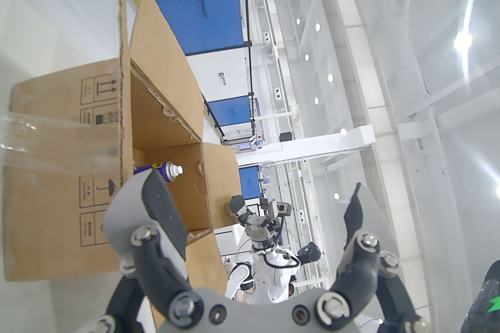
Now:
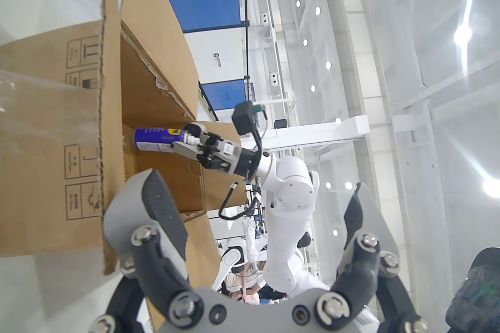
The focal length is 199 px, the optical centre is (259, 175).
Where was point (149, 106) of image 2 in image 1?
[157, 131]
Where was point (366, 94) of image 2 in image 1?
[369, 104]
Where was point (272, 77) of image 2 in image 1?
[275, 92]
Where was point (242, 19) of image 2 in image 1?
[245, 39]
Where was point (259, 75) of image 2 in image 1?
[263, 90]
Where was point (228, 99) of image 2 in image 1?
[234, 115]
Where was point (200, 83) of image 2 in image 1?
[206, 102]
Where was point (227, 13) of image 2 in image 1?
[229, 34]
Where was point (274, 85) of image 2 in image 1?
[278, 99]
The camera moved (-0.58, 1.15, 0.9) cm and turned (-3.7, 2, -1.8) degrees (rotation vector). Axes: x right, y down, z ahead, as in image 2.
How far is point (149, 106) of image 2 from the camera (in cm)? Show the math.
In image 1: (157, 131)
Lens distortion: small
With the camera's turn undone = (157, 131) rotated by (3.7, -2, 1.8) degrees = (148, 113)
Parallax in y = 113 − 106 = 7 px, too small to triangulate
Estimated depth ≈ 38.7 cm
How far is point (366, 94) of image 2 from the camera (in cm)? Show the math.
In image 1: (369, 104)
Lens distortion: small
With the camera's turn undone = (369, 104) rotated by (3.7, -2, 1.8) degrees = (365, 94)
Parallax in x = 365 − 366 = -1 px, too small to triangulate
Estimated depth ≈ 463.2 cm
